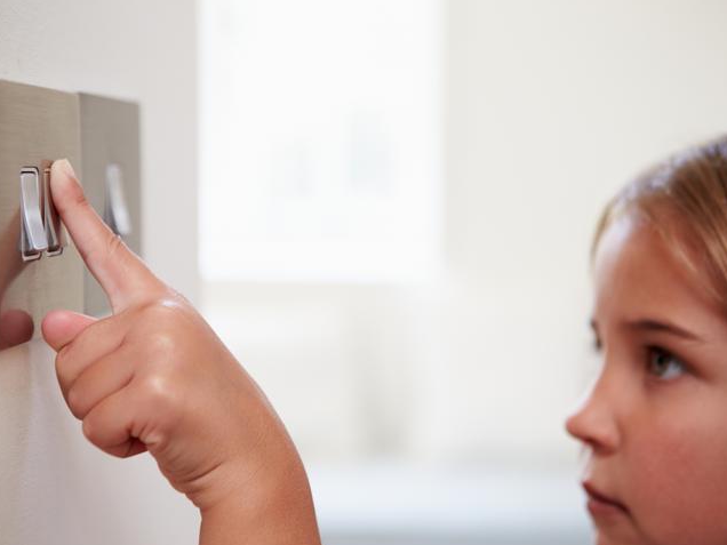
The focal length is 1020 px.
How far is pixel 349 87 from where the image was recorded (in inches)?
150

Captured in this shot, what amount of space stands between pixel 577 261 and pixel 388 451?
966 mm

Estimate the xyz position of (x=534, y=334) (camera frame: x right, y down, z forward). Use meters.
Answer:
(0.61, 0.22, 3.63)

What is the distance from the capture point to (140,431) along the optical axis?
0.42 metres

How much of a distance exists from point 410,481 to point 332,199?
1.26 meters

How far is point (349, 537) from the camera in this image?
2.66 m

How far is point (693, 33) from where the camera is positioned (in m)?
3.64

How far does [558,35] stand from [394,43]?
591mm

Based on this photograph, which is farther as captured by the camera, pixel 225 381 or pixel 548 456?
pixel 548 456

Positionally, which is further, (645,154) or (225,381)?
(645,154)

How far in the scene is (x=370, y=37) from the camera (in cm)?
376

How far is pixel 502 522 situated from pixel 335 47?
6.24 ft

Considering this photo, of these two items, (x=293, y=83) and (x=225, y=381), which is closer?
(x=225, y=381)

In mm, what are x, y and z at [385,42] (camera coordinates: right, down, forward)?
(82, -845, 3767)

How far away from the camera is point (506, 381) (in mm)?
3636

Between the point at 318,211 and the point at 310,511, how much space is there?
3.36 m

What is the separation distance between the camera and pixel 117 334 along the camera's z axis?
0.42 metres

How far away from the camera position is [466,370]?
3.68 metres

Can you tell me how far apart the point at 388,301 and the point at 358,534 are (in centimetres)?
120

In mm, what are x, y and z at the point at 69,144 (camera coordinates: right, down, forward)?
(-132, -58, 460)

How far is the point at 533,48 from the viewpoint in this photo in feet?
11.9
